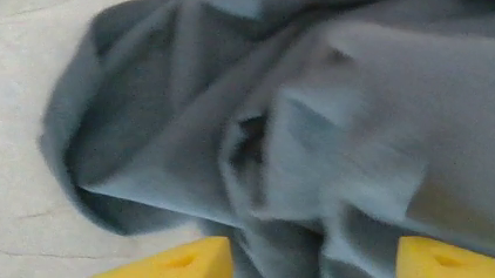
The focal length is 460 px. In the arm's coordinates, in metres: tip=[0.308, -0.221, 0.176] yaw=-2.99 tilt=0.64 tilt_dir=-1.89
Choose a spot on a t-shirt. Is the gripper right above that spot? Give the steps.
T-shirt: pixel (435, 109)
Spot straight below the gripper: (230, 196)
Gap right in the image ≈ 0.031 m
Gap up in the image ≈ 0.031 m
Image right, in the arm's axes = (cos(yaw), sin(yaw)) = (cos(-2.99), sin(-2.99)) = (-0.989, -0.151)
Image up, in the arm's axes = (-sin(yaw), cos(yaw)) = (0.151, -0.989)
Move = gap right × image right + gap up × image up = 0.031 × (-0.989, -0.151) + 0.031 × (0.151, -0.989) = (-0.026, -0.035) m
Target = tip + move = (0.308, -0.221) + (-0.026, -0.035) = (0.282, -0.256) m
Length of the move = √((-0.026)² + (-0.035)²) = 0.044 m
Lined up (within 0.02 m)? 0.044 ≥ 0.02, so no
